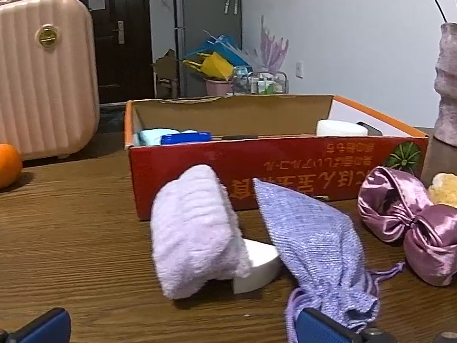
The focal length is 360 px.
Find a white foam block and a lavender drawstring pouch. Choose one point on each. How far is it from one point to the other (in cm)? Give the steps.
White foam block: at (258, 270), depth ≈ 23.1 cm
Lavender drawstring pouch: at (314, 243), depth ≈ 20.9 cm
Offset across the image ≈ 3.6 cm
Depth offset = 23.1 − 20.9 = 2.2 cm
Straight-line distance = √(offset across the image² + depth offset²) = √(3.6² + 2.2²) = 4.2 cm
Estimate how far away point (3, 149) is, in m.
0.399
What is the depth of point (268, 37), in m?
2.116
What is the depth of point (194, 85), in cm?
288.4
